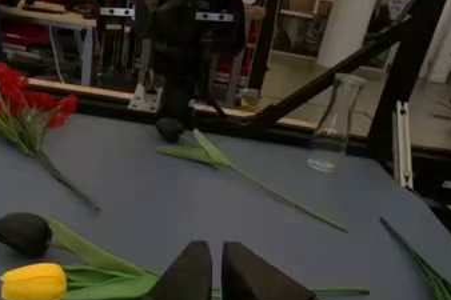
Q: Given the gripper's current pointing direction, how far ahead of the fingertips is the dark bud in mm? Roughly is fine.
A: approx. 230 millimeters
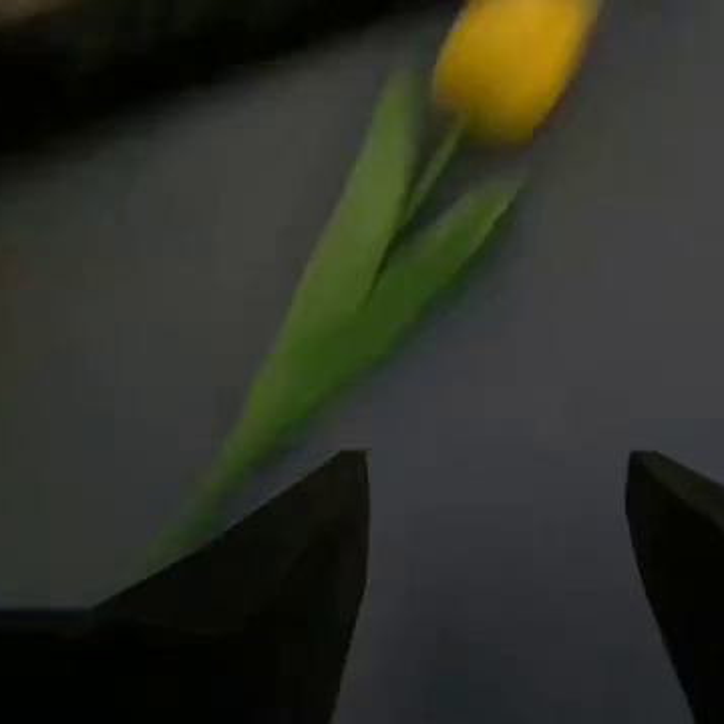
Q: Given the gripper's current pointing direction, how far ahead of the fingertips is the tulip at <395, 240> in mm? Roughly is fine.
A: approx. 83 millimeters
